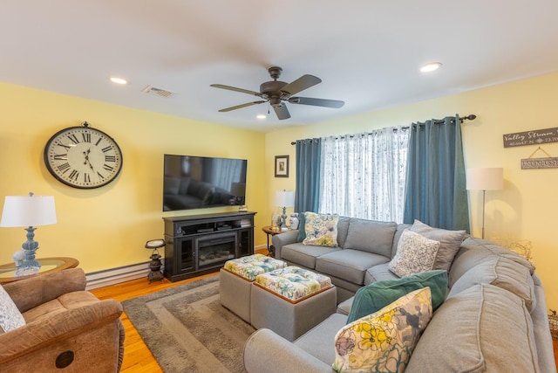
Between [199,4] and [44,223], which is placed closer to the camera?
[199,4]

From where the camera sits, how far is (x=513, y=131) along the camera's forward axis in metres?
2.52

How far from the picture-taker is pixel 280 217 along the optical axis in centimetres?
448

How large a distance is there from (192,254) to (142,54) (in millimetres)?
2714

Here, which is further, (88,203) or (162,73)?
(88,203)

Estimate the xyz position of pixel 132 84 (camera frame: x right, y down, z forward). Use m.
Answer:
(-1.62, -1.13, 2.70)

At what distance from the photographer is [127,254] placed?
358cm

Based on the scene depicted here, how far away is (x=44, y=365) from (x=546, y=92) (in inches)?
170

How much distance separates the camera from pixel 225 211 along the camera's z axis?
183 inches

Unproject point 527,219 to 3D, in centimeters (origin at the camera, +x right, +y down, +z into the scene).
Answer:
(250, 33, 246)

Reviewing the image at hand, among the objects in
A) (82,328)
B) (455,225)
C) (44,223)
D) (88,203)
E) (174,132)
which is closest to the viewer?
(82,328)

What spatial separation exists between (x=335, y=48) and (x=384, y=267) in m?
2.18

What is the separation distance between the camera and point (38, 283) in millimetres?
1875

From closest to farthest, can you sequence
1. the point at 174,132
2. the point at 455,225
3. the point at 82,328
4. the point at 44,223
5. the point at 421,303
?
the point at 421,303, the point at 82,328, the point at 44,223, the point at 455,225, the point at 174,132

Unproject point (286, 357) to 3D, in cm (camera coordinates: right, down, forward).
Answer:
(3, 76, 108)

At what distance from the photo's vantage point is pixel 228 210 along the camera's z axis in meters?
4.74

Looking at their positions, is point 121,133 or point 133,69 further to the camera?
point 121,133

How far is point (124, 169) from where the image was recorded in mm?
3551

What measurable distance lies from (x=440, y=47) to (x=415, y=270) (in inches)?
75.1

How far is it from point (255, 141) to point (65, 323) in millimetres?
4328

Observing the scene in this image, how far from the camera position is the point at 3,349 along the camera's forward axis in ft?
3.51

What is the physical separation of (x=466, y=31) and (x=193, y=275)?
4095mm

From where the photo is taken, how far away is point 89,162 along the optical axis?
3227 millimetres
